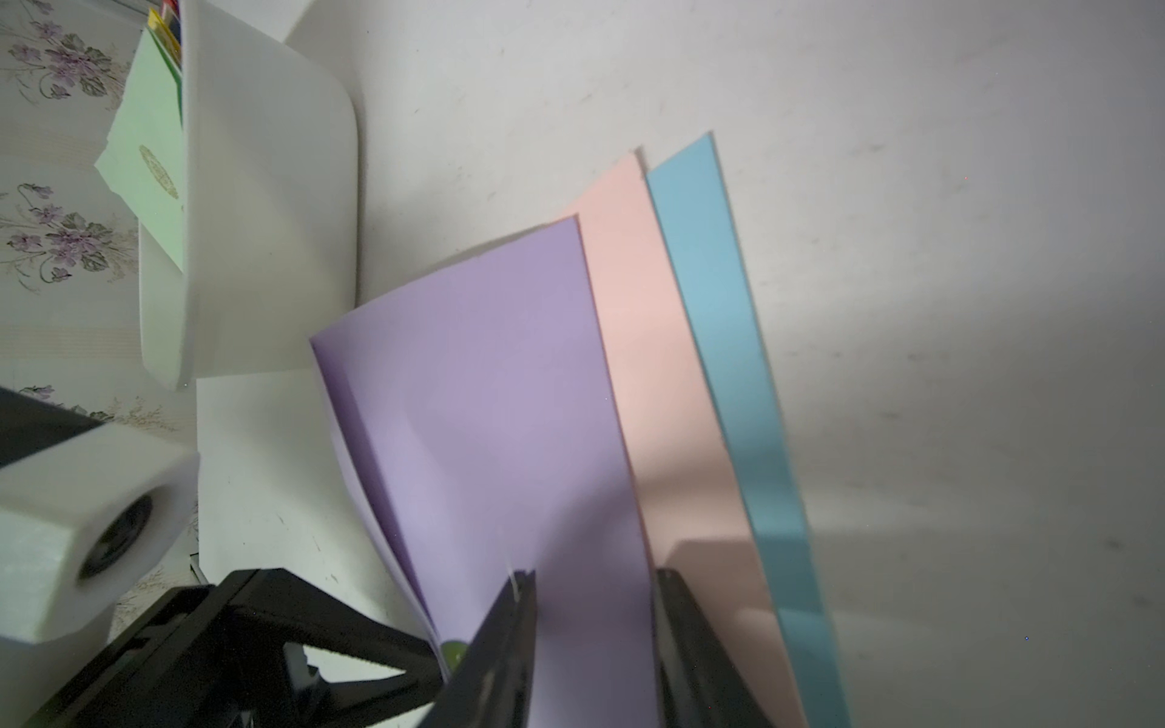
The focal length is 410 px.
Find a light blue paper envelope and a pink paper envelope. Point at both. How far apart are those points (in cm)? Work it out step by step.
Light blue paper envelope: at (712, 316), depth ≈ 8.9 cm
Pink paper envelope: at (630, 316), depth ≈ 10.1 cm
Difference across the image ≈ 1.7 cm
Depth difference = 10.1 - 8.9 = 1.2 cm
Distance = √(difference across the image² + depth difference²) = √(1.7² + 1.2²) = 2.1 cm
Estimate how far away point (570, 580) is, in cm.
11.0
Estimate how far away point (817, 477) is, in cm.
7.8
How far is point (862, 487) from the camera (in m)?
0.073
